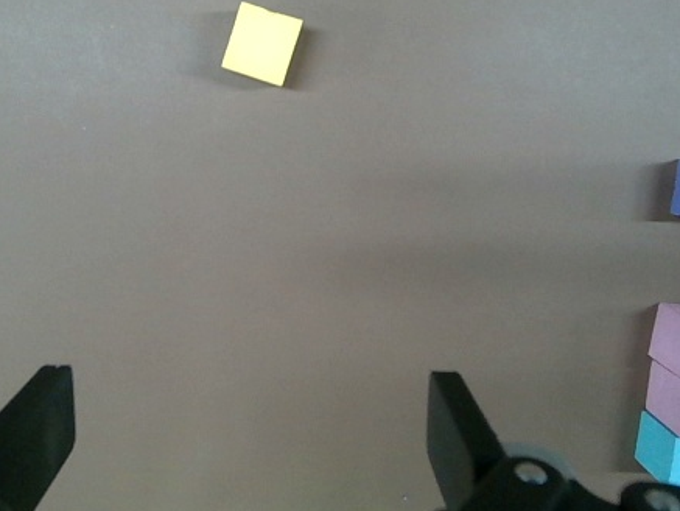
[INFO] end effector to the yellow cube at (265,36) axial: 40.5 cm
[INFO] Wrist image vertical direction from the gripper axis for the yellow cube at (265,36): up
